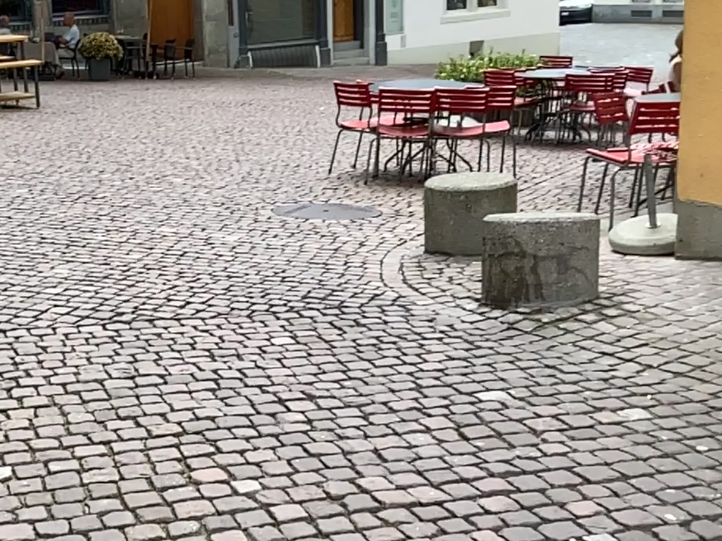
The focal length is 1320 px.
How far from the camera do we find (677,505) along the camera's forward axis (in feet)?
11.9

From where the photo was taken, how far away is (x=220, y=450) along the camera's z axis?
3.99 meters

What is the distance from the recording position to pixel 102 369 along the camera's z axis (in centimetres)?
479

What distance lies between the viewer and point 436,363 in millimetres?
4976

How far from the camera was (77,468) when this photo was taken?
3.82 meters

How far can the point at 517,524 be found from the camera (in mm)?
3481
